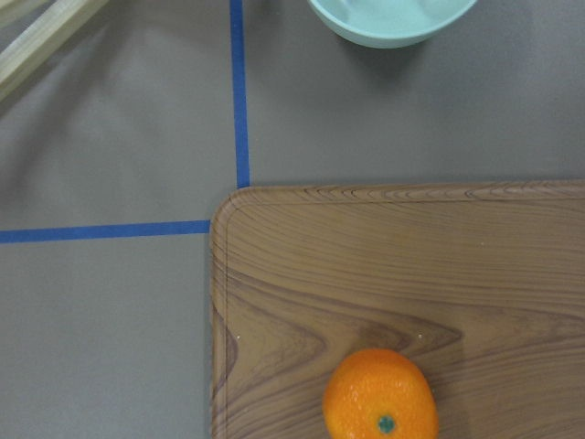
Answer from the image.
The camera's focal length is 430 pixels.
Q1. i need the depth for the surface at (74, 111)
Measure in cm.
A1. 33.7 centimetres

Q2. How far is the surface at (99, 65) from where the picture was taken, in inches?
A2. 13.3 inches

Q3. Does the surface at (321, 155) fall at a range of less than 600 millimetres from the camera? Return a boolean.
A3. true

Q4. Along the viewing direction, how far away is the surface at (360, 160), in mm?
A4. 320 millimetres

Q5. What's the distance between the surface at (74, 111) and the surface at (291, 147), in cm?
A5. 17.5 centimetres

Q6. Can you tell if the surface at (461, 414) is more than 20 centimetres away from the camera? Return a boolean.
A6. true

